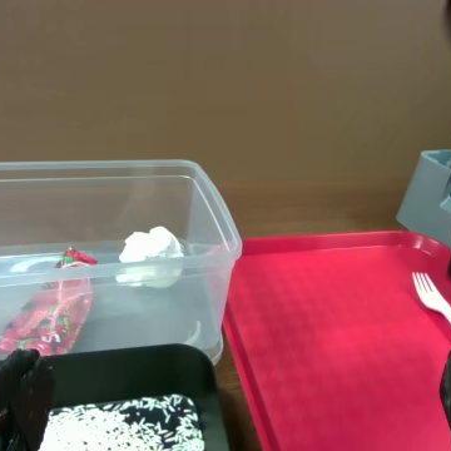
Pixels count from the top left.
How far ahead of your fingertips is the red wrapper, counting only the way the gripper faces?
[A] 12.9 cm
[B] 7.2 cm
A
Lateral shift needed to align the end effector with the red wrapper?
[A] 12.7 cm left
[B] 12.7 cm right
A
